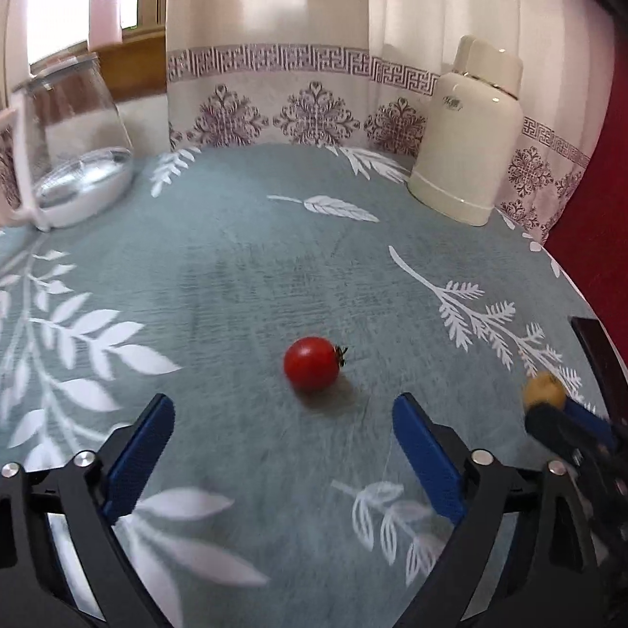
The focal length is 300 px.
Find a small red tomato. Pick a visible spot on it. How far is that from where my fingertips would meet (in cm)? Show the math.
Where the fingertips would meet: pixel (280, 394), depth ≈ 13.1 cm
Small red tomato: pixel (312, 361), depth ≈ 14.7 cm
Forward = object depth - fingertip depth = 14.7 - 13.1 = 1.6 cm
Right of the fingertips ≈ 1.6 cm
Down from the fingertips ≈ -1.3 cm
Distance = √(forward² + right² + down²) = √(1.6² + 1.6² + (-1.3)²) = 2.6 cm
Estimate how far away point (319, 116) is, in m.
0.428
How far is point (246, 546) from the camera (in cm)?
10.4
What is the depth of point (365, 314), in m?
0.196
